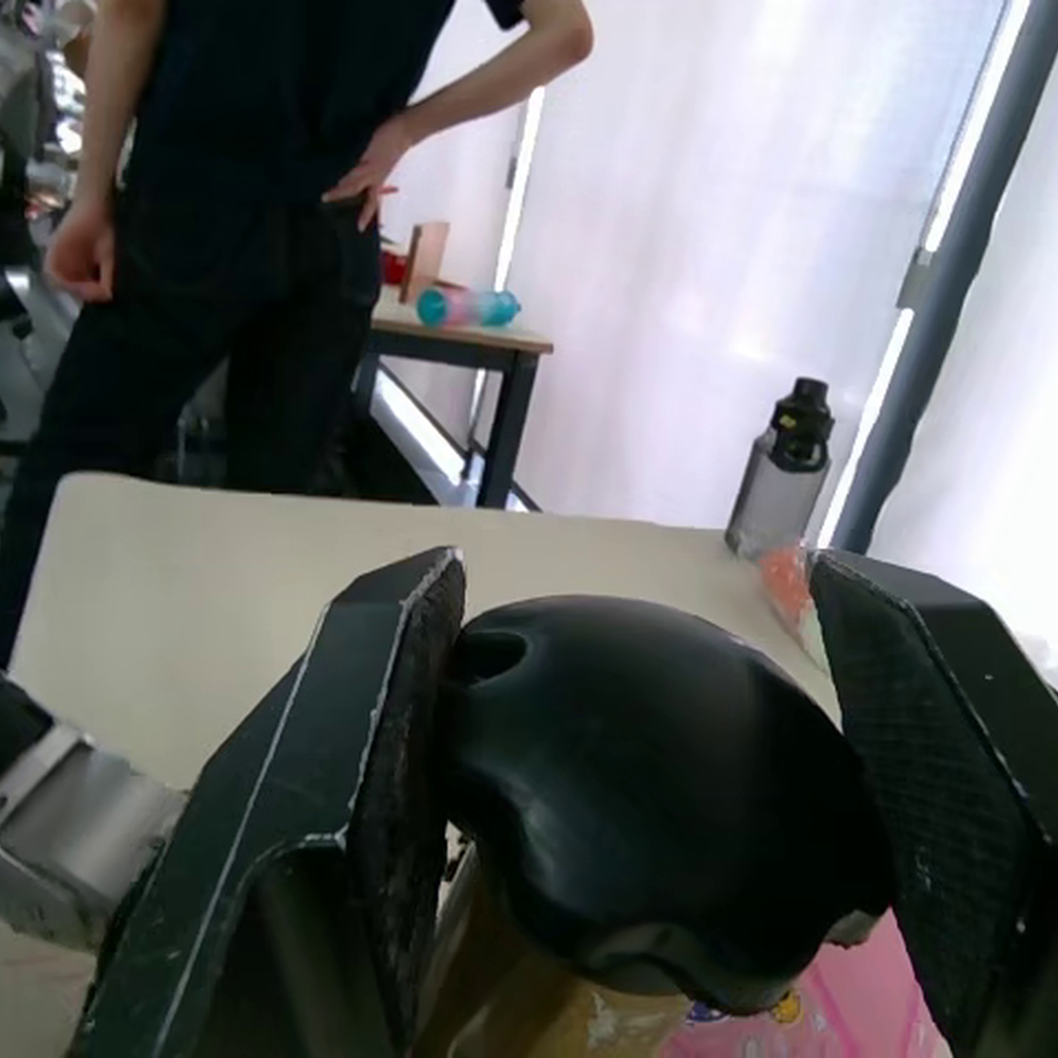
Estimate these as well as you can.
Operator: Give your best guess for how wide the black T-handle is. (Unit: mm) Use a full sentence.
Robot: To fit around the black T-handle, the fingers should spread 43 mm.
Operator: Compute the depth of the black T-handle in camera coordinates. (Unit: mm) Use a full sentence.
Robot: The black T-handle lies at roughly 70 mm from the camera.
